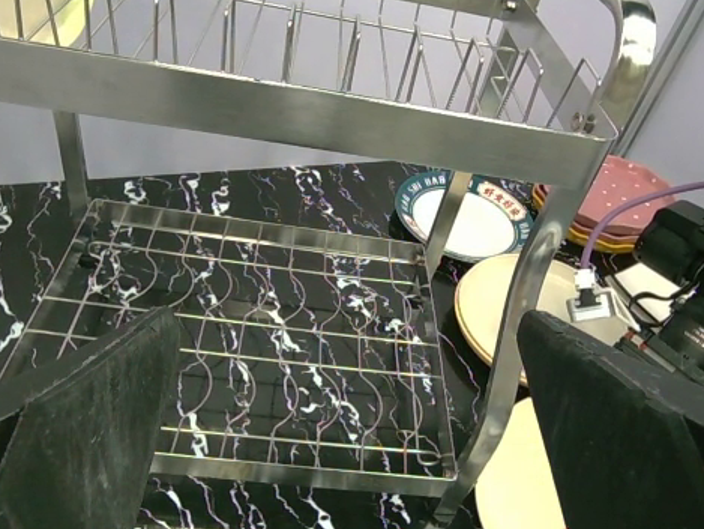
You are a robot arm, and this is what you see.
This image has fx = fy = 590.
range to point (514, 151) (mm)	281
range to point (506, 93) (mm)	493
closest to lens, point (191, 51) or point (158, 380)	point (158, 380)
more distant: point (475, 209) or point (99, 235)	point (475, 209)
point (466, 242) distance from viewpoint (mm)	794
